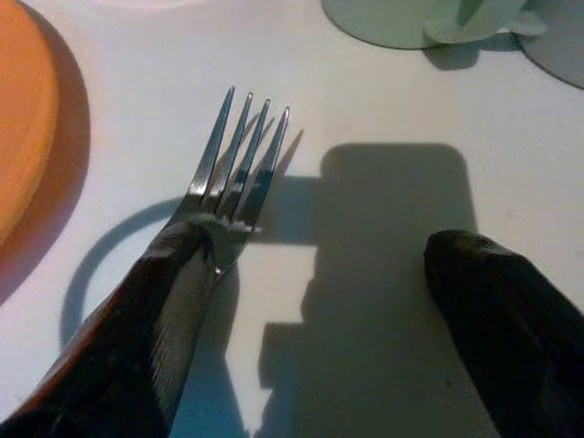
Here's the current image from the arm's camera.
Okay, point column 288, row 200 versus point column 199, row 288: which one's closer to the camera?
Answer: point column 199, row 288
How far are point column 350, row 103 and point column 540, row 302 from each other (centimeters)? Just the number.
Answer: 9.8
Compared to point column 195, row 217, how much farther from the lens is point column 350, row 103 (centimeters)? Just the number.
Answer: 2.5
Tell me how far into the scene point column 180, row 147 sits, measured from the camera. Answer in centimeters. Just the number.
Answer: 13.0
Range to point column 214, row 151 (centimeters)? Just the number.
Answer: 12.8
